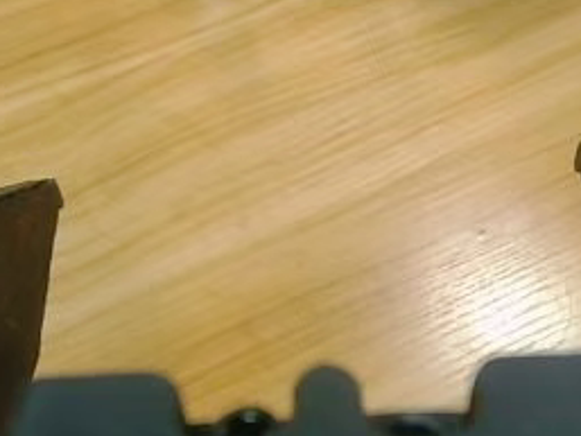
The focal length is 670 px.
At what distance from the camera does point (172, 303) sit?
27.0 centimetres

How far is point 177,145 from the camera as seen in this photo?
11.10 inches

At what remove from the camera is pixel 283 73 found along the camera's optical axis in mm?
293

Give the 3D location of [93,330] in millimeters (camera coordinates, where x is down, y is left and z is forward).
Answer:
(44, 77, 265)

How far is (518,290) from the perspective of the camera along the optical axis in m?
0.288

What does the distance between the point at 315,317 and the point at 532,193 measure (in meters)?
0.113

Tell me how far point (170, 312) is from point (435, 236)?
116 millimetres

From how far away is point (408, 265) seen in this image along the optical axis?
284 millimetres

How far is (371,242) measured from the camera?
0.932 ft

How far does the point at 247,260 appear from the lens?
0.277 m

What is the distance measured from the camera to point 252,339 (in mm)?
271

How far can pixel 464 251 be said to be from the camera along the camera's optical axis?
28.8 cm

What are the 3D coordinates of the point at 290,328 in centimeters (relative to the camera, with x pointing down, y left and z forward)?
(4.5, 0.0, 27.4)

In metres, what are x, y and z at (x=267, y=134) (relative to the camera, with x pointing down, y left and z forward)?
(-0.036, 0.010, 0.287)
